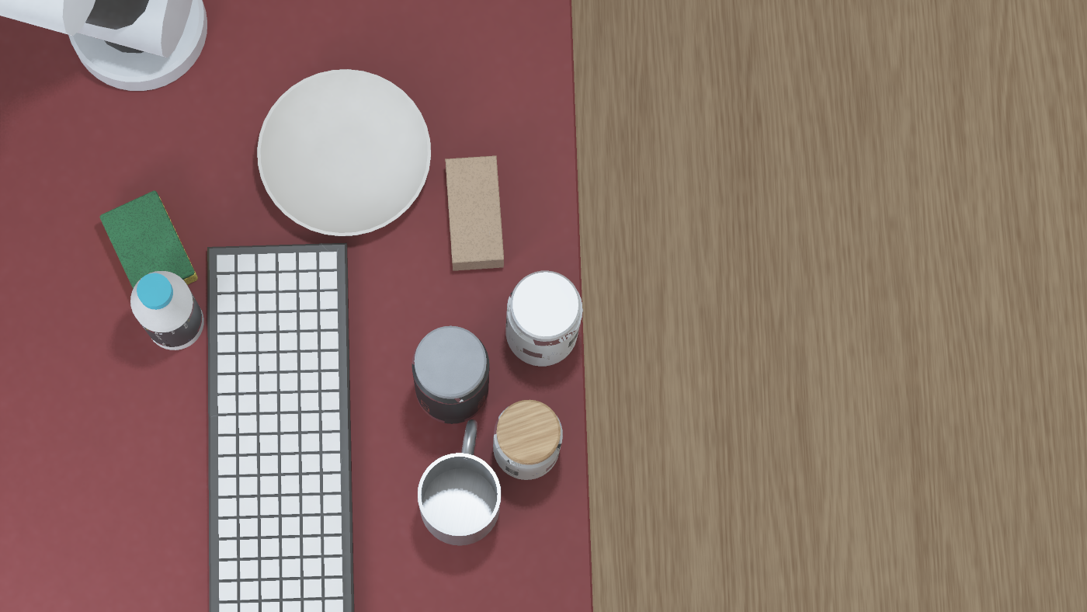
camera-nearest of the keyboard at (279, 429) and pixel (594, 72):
the keyboard at (279, 429)
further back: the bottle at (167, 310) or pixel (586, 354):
pixel (586, 354)
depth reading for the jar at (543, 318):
6 feet
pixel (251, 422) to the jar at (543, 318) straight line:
1 foot
